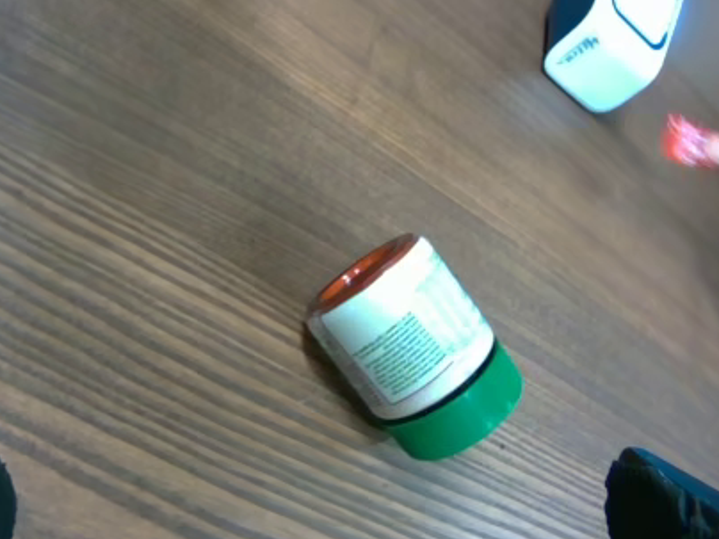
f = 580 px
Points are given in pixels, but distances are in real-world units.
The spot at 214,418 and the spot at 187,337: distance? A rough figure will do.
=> ~36 millimetres
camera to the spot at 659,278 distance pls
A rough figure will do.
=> ~511 millimetres
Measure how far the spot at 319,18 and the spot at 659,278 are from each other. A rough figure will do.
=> ~358 millimetres
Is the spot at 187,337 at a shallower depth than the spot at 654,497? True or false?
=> False
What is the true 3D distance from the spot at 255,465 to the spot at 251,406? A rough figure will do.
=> ~25 millimetres
